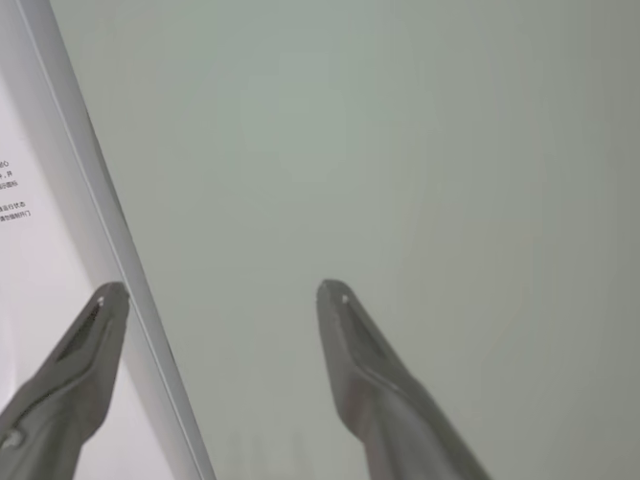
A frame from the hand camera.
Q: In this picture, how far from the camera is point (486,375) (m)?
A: 0.403 meters
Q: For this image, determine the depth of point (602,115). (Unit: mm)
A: 320 millimeters
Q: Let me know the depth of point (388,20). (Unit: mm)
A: 276 millimeters
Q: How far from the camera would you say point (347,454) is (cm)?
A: 42.9 centimeters
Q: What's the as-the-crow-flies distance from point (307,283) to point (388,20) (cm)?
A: 17.3 centimeters
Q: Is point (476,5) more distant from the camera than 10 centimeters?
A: Yes
